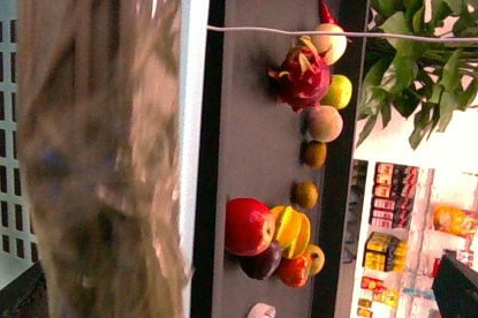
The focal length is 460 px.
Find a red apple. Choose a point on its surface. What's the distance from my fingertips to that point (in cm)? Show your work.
Where the fingertips would meet: pixel (246, 265), depth: about 10.2 cm
Red apple: pixel (250, 221), depth: about 76.6 cm
Ahead = object depth - fingertip depth = 76.6 - 10.2 = 66.4 cm
Right of the fingertips: about 7.4 cm
Down from the fingertips: about 4.7 cm
Straight-line distance = sqrt(ahead^2 + right^2 + down^2) = sqrt(66.4^2 + 7.4^2 + 4.7^2) = 67.0 cm
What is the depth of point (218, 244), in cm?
66.5
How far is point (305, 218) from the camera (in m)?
1.028
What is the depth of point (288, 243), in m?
0.951
